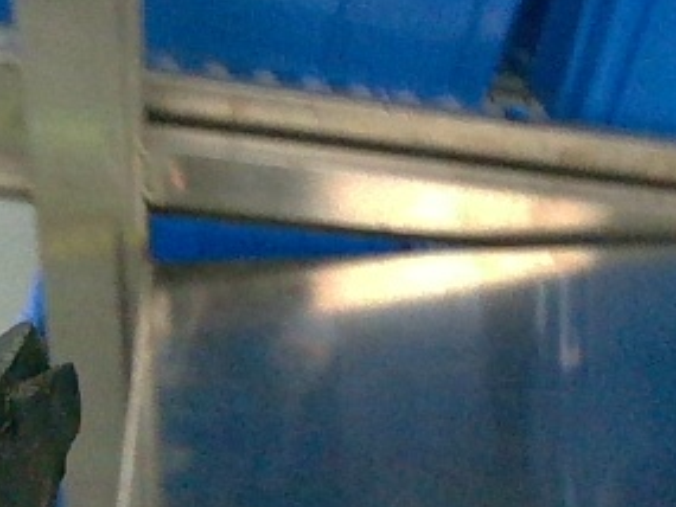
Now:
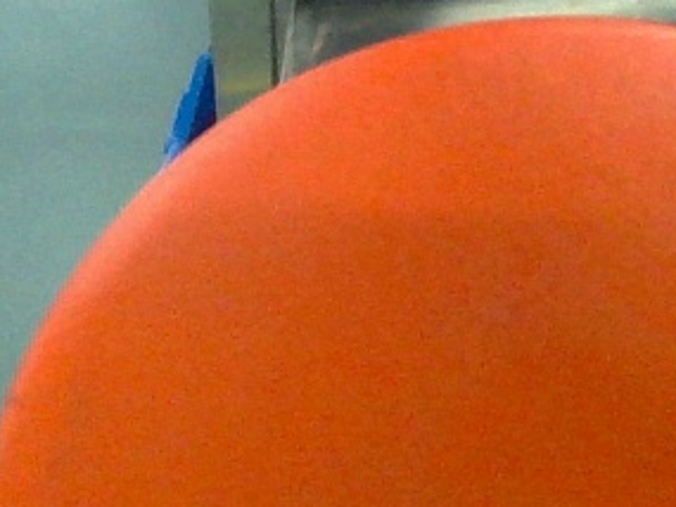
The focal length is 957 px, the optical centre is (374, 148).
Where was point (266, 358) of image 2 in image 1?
out of view
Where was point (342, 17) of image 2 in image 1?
[209, 307]
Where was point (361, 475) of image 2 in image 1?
out of view
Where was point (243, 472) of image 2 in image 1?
out of view
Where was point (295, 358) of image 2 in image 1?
out of view
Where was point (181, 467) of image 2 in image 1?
out of view
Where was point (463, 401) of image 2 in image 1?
out of view
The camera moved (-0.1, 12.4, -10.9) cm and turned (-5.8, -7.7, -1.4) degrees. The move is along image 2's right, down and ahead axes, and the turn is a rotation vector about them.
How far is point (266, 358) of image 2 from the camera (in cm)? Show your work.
Same point in image 1: out of view, so can't triangulate
Depth ~ 6.6 cm
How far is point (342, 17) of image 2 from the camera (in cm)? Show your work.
Same point in image 1: (209, 307)
Lens distortion: small
Corrected for the turn = (209, 307) rotated by (5.8, 7.7, 1.4) degrees = (338, 205)
Parallax in y = 205 - 17 = 188 px
Pixels from centre = 205 - 148 = 57 px
Depth = (focal length * move down - pixels from centre * move ahead) / parallax = (957 * 12.4 - 57 * (-10.9)) / 188 = (11866.8 - (-621.3)) / 188 = 12488.1 / 188 = 66.4 cm
